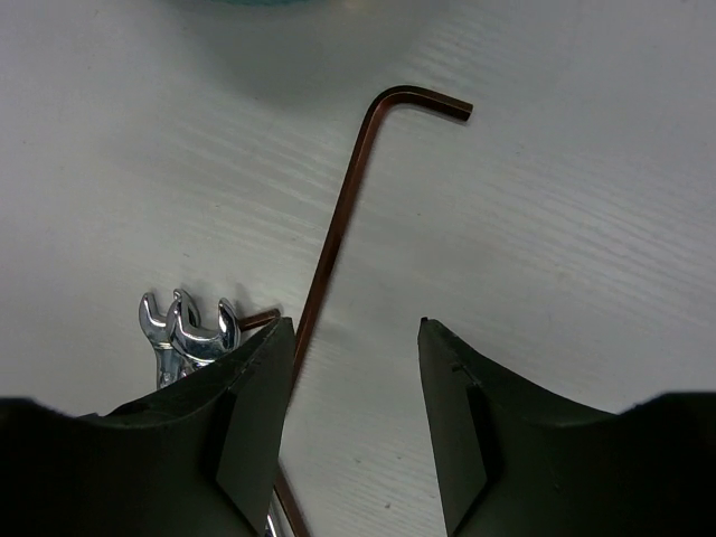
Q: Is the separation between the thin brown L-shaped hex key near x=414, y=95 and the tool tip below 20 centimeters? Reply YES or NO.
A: YES
